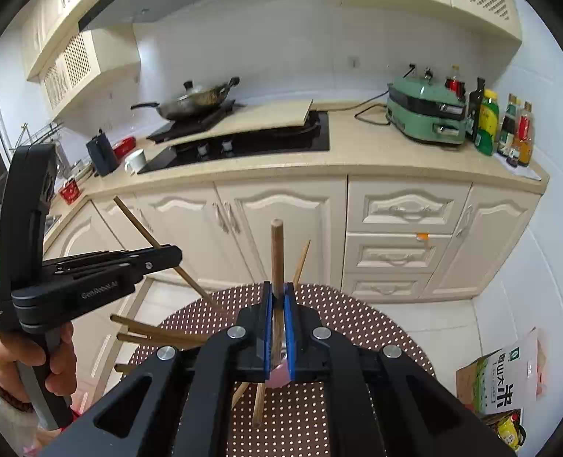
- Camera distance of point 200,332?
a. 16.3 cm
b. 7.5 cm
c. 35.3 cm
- c
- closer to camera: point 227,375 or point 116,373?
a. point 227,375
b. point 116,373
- a
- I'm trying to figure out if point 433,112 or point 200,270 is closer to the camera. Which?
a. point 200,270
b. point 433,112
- b
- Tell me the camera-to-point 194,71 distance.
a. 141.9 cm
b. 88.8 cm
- b
